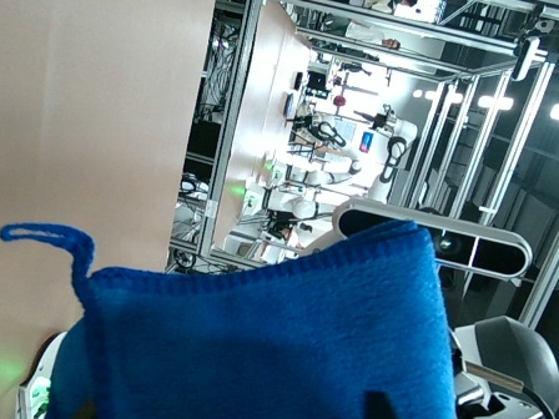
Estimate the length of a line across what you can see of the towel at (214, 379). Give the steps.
Actual span ≈ 13.4 cm
Edges: (53, 381), (452, 377)
Span in pixels = √((452 - 53)² + (381 - 377)²) = 399 px
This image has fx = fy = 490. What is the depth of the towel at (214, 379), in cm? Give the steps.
Distance from the camera = focal length · actual span / span in pixels = 490 · 13.4 / 399 = 16.5 cm
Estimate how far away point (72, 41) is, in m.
0.76
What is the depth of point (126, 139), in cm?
105.2
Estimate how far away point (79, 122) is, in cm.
84.6
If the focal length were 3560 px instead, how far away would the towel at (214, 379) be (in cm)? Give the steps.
Distance from the camera = focal length · actual span / span in pixels = 3560 · 13.4 / 399 = 119.6 cm
